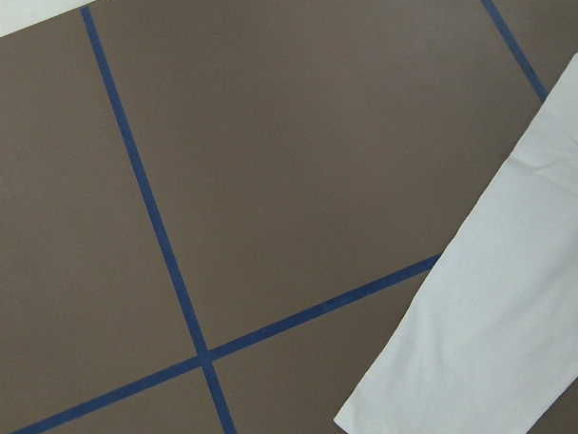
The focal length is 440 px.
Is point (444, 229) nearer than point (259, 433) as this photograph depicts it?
No

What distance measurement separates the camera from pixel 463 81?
17.64 inches

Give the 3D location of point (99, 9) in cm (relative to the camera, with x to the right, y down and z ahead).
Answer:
(-20.7, -22.6, 48.6)

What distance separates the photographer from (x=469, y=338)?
1.273 ft

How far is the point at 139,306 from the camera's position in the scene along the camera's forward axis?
408mm

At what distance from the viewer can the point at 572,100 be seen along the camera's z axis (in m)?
0.437

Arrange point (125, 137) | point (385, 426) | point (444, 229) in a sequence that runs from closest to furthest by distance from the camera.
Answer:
1. point (385, 426)
2. point (444, 229)
3. point (125, 137)

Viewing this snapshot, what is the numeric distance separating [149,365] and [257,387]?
0.099 meters

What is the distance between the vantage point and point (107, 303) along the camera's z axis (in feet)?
1.344

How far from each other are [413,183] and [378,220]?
50 mm

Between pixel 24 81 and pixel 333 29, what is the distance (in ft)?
1.085

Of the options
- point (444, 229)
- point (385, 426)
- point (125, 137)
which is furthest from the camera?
point (125, 137)

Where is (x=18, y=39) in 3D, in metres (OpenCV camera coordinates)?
(-0.294, -0.193, 0.481)

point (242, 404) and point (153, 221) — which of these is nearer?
point (242, 404)

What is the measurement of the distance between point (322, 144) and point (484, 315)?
0.218 m

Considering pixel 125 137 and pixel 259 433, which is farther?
pixel 125 137

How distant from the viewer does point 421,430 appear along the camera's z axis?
14.69 inches

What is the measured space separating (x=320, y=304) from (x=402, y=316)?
7.4cm

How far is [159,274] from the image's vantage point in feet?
1.359

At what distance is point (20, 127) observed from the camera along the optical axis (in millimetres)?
456

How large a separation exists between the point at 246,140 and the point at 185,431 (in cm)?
27.4

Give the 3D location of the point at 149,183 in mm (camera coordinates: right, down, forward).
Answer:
(-137, -33, 436)

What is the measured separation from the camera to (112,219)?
429mm
